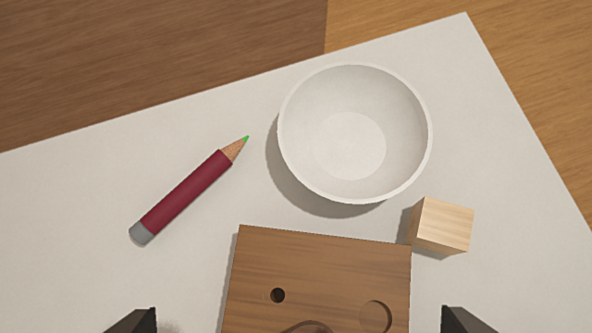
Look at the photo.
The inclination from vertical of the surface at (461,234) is 90 degrees.
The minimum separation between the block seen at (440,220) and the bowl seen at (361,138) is 1.2 centimetres.
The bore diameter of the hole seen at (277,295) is 0.9 centimetres.
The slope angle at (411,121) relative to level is 62 degrees.
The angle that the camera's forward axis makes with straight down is 18 degrees.
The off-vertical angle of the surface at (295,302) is 90 degrees.
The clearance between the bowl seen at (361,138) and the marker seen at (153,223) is 3.1 centimetres.
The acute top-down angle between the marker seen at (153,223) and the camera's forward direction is 49 degrees.
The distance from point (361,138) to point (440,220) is 8.4 centimetres.
